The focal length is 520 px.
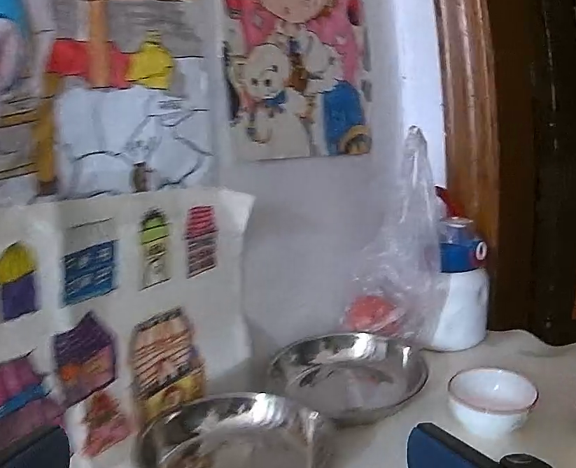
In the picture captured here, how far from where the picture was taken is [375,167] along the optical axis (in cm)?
69.8

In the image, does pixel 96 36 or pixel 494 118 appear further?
pixel 494 118

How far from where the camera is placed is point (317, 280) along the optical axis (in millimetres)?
616

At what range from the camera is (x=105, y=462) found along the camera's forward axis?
0.401m

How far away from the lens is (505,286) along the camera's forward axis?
737 millimetres

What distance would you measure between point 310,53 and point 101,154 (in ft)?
0.967

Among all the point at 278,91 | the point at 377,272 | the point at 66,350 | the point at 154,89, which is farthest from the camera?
the point at 377,272

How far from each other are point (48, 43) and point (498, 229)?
1.960 feet

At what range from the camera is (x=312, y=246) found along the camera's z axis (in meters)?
0.605

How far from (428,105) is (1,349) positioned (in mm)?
624

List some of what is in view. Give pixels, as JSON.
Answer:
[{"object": "white bowls", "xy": [491, 396]}]

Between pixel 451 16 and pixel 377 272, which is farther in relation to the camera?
pixel 451 16

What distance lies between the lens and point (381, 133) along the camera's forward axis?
27.63 inches

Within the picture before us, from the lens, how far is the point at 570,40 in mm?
827

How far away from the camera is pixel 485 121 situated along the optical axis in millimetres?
667

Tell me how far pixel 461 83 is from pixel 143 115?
453mm

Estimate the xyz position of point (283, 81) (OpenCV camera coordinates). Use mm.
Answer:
(-3, -165, 551)

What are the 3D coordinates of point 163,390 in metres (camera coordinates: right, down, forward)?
(-0.112, 0.141, 0.448)
